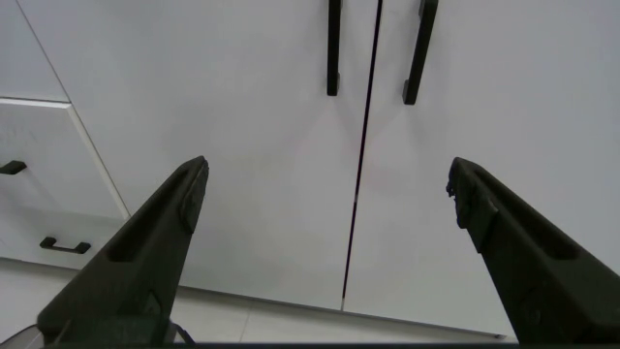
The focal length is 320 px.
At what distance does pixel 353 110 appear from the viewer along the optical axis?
0.35m

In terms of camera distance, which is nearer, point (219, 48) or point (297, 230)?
point (219, 48)

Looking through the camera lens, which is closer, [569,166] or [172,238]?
[172,238]

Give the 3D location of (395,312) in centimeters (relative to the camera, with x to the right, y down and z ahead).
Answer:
(17.8, 27.7, 63.1)

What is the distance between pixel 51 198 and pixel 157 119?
339 mm

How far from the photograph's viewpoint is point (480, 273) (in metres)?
0.50

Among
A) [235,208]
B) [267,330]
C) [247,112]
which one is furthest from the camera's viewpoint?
[267,330]

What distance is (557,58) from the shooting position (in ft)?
0.94

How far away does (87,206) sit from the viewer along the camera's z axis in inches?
22.29

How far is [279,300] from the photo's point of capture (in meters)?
0.68

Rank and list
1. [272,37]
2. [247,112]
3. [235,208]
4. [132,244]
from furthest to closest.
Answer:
[235,208] > [247,112] > [272,37] > [132,244]

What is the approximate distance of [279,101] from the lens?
1.189 ft

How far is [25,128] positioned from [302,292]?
1.776 feet

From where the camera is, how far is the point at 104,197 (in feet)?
1.77

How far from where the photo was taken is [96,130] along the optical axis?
0.44 metres

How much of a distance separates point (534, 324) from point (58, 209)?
29.29 inches

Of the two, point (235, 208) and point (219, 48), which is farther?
point (235, 208)

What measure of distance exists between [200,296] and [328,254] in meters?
0.38

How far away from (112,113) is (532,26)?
0.48m

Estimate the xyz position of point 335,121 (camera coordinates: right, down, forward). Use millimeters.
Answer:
(33, -63, 368)

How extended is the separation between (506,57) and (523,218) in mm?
270

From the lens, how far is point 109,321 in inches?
2.38

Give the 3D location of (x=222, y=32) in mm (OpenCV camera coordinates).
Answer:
(-88, -147, 321)
